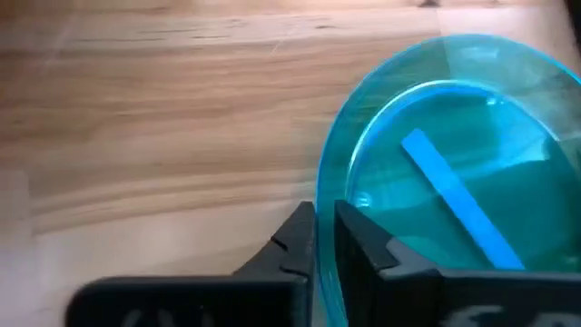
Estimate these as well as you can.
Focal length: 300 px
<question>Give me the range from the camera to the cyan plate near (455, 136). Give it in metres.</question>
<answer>roughly 0.136 m</answer>
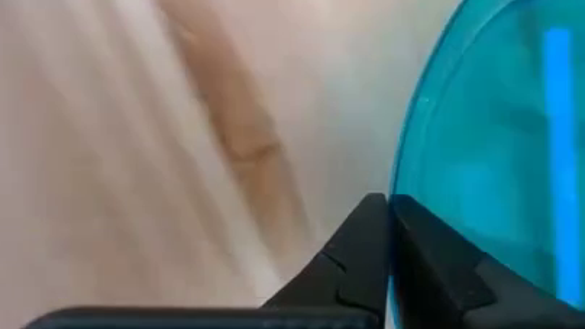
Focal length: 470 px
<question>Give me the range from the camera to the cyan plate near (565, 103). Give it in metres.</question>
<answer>roughly 0.145 m</answer>
